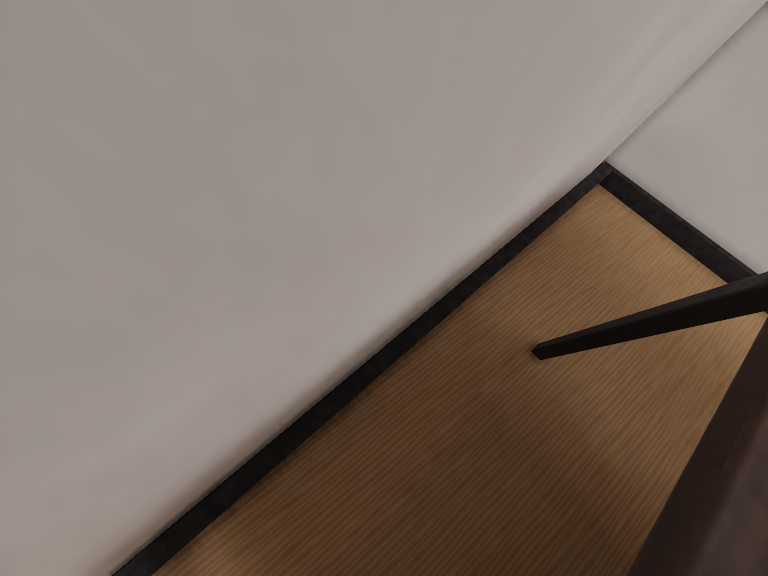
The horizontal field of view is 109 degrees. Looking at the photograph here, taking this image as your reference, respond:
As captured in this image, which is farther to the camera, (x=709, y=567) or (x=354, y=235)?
(x=709, y=567)

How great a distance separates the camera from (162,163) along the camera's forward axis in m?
0.078

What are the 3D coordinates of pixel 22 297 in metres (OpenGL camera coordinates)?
(-0.105, -0.003, -0.080)

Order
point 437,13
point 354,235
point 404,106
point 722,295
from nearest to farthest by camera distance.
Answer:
1. point 437,13
2. point 404,106
3. point 354,235
4. point 722,295

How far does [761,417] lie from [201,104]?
0.590m

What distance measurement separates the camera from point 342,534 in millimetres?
829

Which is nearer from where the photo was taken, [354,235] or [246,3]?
[246,3]

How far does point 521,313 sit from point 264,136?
1242 millimetres

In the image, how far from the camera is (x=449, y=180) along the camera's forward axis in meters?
0.229

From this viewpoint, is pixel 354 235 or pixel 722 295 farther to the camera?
pixel 722 295

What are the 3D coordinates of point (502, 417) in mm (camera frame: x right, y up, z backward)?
(429, -469, -995)

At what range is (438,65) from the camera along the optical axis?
121mm

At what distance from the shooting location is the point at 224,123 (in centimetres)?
8.1

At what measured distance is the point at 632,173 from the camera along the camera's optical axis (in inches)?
54.02

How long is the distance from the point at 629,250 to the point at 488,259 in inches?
28.60

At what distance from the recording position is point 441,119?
154mm

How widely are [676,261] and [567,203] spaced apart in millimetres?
619

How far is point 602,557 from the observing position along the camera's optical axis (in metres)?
0.865

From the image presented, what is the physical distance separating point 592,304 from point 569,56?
50.75 inches

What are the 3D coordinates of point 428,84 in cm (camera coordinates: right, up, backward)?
(2.0, 9.3, -12.6)

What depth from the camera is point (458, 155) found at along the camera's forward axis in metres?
0.204

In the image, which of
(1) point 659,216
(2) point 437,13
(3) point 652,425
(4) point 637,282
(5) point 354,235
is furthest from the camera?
(1) point 659,216

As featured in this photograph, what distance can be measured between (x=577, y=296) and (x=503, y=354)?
46.2cm
